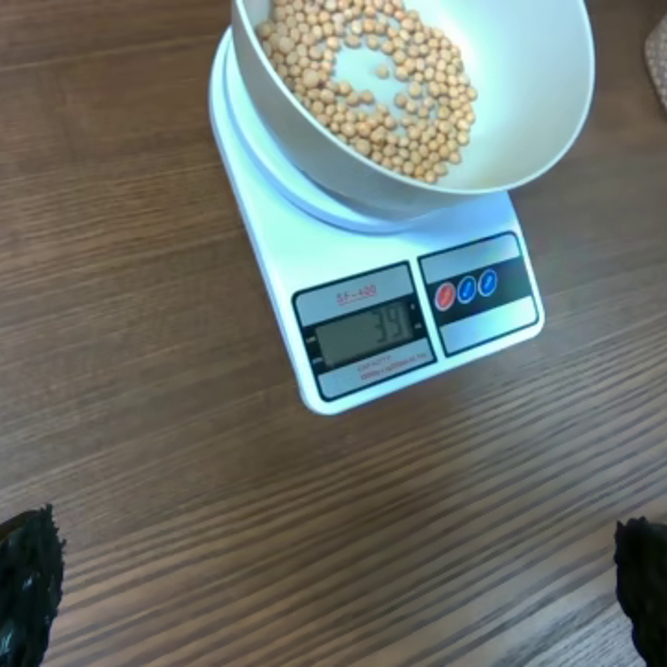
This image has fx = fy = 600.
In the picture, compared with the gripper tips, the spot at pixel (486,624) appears lower.
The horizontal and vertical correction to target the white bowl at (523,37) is 85mm right and 74mm up.
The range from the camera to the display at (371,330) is 301mm.
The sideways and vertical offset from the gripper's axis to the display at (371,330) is 9mm right and 58mm down.
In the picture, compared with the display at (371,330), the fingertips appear lower.
